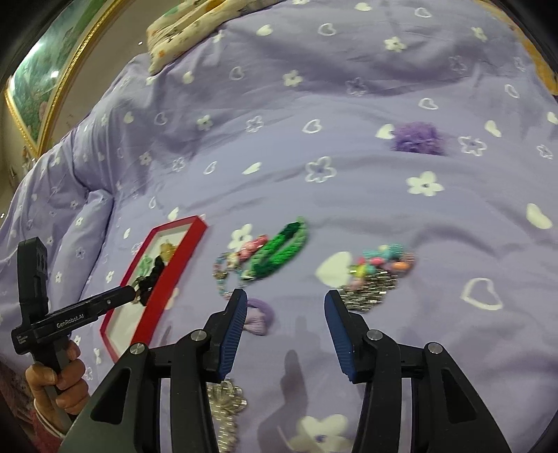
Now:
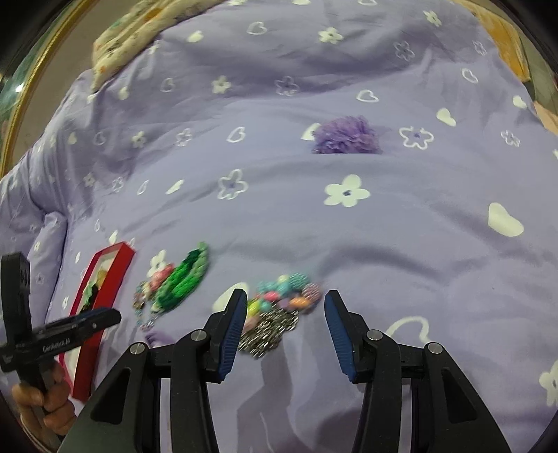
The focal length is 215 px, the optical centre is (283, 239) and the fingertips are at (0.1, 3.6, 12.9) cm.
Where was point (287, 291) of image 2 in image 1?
[389, 257]
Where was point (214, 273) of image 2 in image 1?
[315, 243]
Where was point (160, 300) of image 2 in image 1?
[256, 268]
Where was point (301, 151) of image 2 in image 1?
[380, 147]
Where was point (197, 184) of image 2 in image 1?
[281, 167]
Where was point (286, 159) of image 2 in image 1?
[371, 152]
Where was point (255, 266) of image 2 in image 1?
[356, 237]
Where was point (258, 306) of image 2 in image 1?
[365, 269]
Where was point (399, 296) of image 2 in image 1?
[470, 264]
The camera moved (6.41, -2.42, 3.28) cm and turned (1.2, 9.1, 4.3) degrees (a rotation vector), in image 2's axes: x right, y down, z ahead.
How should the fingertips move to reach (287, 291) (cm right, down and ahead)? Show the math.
Match in image 1: (389, 257)
Lens distortion: too large to triangulate
Estimated depth ≈ 15.4 cm
Right of the camera ≈ 0.3 cm
Down from the camera ≈ 3.9 cm
From the fingertips = (right, down, depth) − fingertips = (0.3, 3.9, 15.4) − (0.1, 3.6, 12.9) = (0.2, 0.3, 2.5) cm
Is that point where the fingertips would close? no
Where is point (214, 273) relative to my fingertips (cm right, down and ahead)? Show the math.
Match in image 1: (315, 243)
Lens distortion: small
Corrected for the turn = (315, 243) rotated by (-1.2, -9.1, -4.3) degrees = (281, 246)
Parallax in x = 281 − 214 = 67 px
Pixels from centre = 281 − 283 = -2 px
Depth = (focal length × move right − pixels from centre × move ahead) ÷ parallax = (215 × 6.41 − (-2) × 3.28) ÷ 67 = (1378.15 − (-6.56)) ÷ 67 = 1384.71 ÷ 67 = 20.7 cm
Right of the camera ≈ -7.0 cm
Down from the camera ≈ 3.5 cm
From the fingertips = (right, down, depth) − fingertips = (-7.0, 3.5, 20.7) − (0.1, 3.6, 12.9) = (-7.1, -0.1, 7.8) cm
Is that point where the fingertips would close? no
